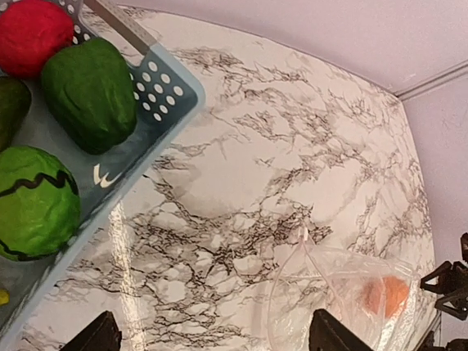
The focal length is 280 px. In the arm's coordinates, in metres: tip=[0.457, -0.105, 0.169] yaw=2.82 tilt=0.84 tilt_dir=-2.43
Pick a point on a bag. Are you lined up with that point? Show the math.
Bag: pixel (368, 292)
Where the gripper would land if lowered vertically: (126, 285)
Offset right in the picture ≈ 0.403 m
Offset up in the picture ≈ -0.055 m
Picture right, in the arm's axes = (cos(yaw), sin(yaw)) = (cos(2.82), sin(2.82)) = (-0.949, 0.316)
Picture up, in the arm's axes = (-sin(yaw), cos(yaw)) = (-0.316, -0.949)
Move = offset right · picture right + offset up · picture up = 0.403 · (-0.949, 0.316) + (-0.055) · (-0.316, -0.949) = (-0.365, 0.180) m
Goal = tip + move = (0.457, -0.105) + (-0.365, 0.180) = (0.092, 0.075) m
Distance to move = √((-0.365)² + 0.180²) = 0.407 m
Lined up (within 0.02 m)? 0.407 ≥ 0.02, so no
